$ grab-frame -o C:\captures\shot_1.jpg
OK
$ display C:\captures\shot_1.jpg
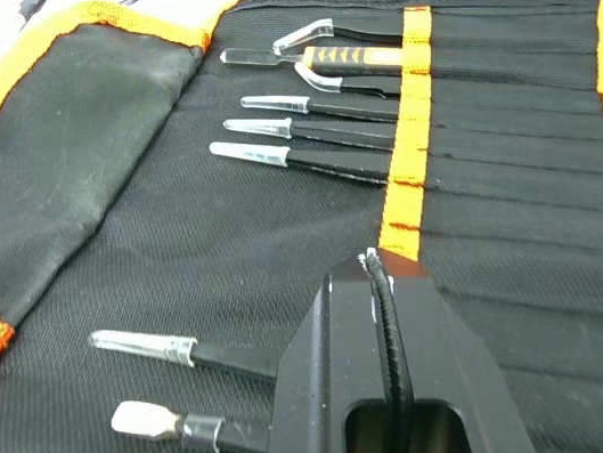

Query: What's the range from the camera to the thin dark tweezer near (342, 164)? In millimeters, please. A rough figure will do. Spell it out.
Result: one hundred thirty-three millimetres
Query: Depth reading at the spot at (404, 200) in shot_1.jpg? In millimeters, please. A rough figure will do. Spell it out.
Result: one hundred twenty-one millimetres
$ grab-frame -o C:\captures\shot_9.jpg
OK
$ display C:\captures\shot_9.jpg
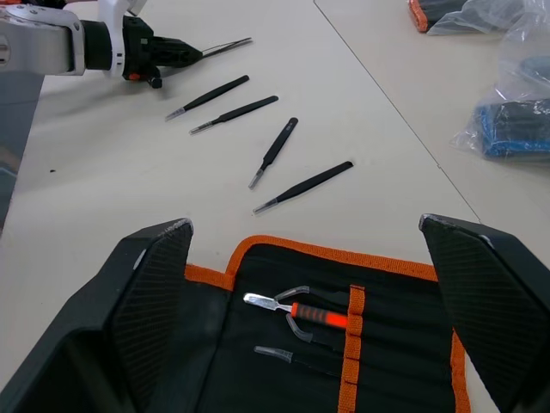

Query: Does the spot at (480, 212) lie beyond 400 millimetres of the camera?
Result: no
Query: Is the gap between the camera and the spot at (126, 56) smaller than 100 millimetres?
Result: no
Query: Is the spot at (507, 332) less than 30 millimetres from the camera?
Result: no
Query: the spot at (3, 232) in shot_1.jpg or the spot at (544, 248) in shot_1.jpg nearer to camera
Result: the spot at (544, 248) in shot_1.jpg
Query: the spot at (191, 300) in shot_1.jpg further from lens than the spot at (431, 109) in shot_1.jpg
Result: no
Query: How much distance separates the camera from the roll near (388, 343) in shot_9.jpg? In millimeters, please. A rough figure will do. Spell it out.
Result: two hundred twenty millimetres
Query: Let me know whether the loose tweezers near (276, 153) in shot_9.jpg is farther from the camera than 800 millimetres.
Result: no
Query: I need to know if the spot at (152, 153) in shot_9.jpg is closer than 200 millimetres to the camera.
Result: no
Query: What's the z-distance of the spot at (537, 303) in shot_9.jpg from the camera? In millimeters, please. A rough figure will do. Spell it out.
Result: sixty millimetres
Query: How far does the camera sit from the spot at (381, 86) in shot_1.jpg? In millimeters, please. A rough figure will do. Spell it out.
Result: one hundred fifty-six millimetres
